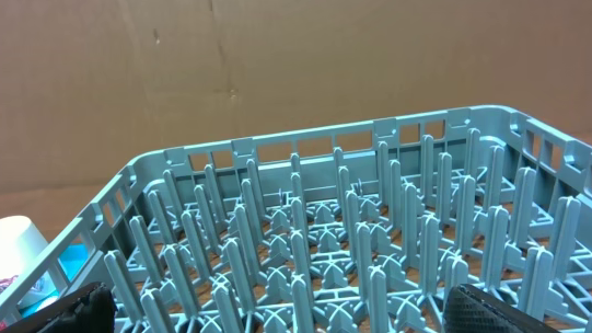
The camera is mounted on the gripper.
Of pixel 174,108 and the cup at 8,244, the more distant from the viewpoint is pixel 174,108.
In this image, the depth of pixel 84,149 is roughly 64.7 centimeters.
The distance between the lens and pixel 46,10 is 54.7 centimeters.
